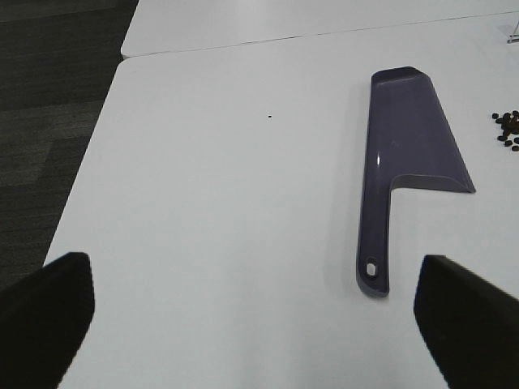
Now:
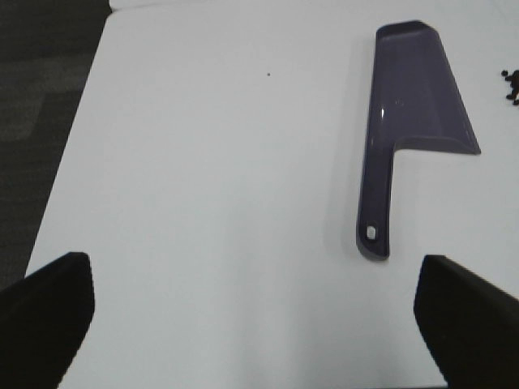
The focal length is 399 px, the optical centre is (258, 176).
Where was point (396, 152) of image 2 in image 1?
[393, 191]
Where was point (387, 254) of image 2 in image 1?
[387, 291]
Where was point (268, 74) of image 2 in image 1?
[270, 117]
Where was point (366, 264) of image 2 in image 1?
[367, 301]
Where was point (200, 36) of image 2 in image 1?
[204, 82]
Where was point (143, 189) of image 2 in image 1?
[145, 227]
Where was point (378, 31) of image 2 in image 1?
[373, 77]
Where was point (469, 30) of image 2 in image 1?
[460, 76]
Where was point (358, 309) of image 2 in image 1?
[360, 347]
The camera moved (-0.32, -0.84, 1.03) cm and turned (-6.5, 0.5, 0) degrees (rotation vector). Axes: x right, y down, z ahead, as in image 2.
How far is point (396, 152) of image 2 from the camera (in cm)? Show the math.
Same point in image 1: (393, 191)
Lens distortion: small
With the camera's turn undone = (393, 191) rotated by (6.5, -0.5, 0) degrees = (389, 146)
Disparity in x = 389 - 396 = -7 px, too small to triangulate
Estimated depth ≈ 43.2 cm
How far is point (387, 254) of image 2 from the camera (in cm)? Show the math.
Same point in image 1: (387, 291)
Lens distortion: small
With the camera's turn undone = (387, 291) rotated by (6.5, -0.5, 0) degrees = (380, 243)
Disparity in y = 243 - 254 = -11 px
Pixels from centre = 243 - 176 = 67 px
Depth = (focal length × move down - pixels from centre × move ahead) / disparity = (399 × (-0.84) - 67 × 1.03) / (-11) = (-335.16 - 69.01) / (-11) = -404.17 / (-11) = 36.7 cm
